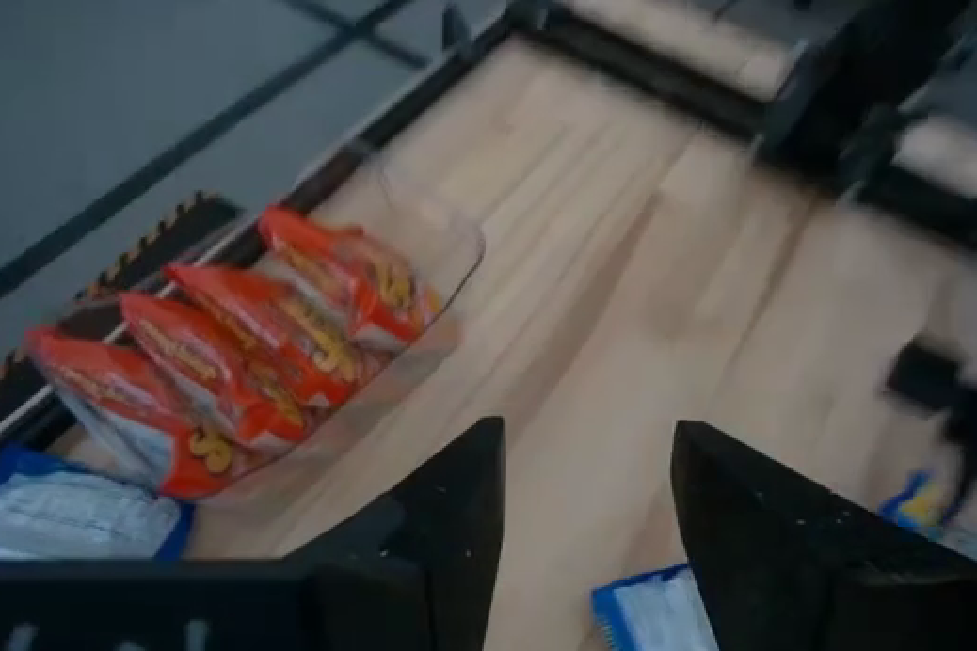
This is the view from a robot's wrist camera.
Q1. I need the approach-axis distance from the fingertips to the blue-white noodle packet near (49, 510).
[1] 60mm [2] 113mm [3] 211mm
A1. [3] 211mm

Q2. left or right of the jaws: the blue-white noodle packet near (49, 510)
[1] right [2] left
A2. [2] left

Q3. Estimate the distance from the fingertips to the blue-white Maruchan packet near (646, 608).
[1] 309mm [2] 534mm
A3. [1] 309mm

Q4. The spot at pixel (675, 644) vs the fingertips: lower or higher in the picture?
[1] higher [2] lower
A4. [2] lower

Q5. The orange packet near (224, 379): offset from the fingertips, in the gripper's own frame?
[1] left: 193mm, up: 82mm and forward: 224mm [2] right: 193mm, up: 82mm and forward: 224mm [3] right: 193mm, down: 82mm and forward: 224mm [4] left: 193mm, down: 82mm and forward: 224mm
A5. [4] left: 193mm, down: 82mm and forward: 224mm

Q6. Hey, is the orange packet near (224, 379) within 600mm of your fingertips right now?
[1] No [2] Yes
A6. [2] Yes

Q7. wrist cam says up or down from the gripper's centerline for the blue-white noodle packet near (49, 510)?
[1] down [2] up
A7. [1] down

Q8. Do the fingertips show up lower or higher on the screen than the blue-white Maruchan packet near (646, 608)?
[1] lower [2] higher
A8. [2] higher

